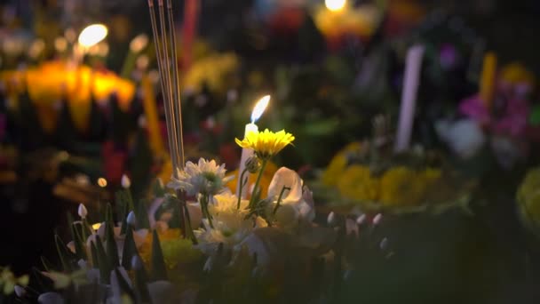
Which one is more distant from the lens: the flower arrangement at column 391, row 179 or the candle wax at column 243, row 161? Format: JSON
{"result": "flower arrangement"}
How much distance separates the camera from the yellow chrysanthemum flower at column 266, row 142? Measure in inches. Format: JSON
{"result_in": 33.1}
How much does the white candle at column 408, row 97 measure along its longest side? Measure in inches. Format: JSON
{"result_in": 5.7}
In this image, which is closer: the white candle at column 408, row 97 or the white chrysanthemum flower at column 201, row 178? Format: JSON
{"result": "white chrysanthemum flower"}
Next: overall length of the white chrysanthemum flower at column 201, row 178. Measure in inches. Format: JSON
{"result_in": 2.0}
